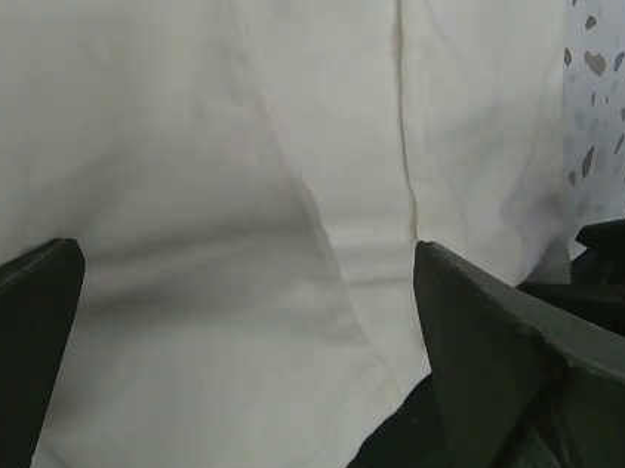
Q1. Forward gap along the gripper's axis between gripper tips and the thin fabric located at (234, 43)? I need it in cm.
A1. 5.9 cm

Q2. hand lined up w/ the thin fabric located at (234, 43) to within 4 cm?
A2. yes

